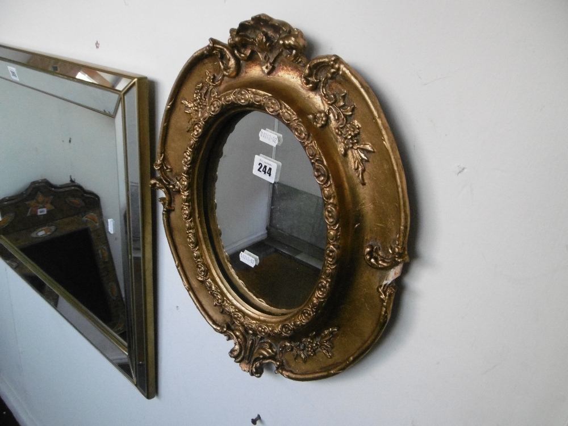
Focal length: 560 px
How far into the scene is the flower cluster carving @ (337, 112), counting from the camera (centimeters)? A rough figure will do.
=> around 70cm
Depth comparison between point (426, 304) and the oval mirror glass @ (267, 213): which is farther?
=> the oval mirror glass @ (267, 213)
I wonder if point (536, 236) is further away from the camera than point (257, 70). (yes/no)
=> no
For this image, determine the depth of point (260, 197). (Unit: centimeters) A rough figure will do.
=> around 85cm
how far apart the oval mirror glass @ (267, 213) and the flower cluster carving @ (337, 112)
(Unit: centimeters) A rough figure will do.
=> around 22cm
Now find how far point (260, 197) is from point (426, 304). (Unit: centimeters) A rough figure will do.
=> around 29cm
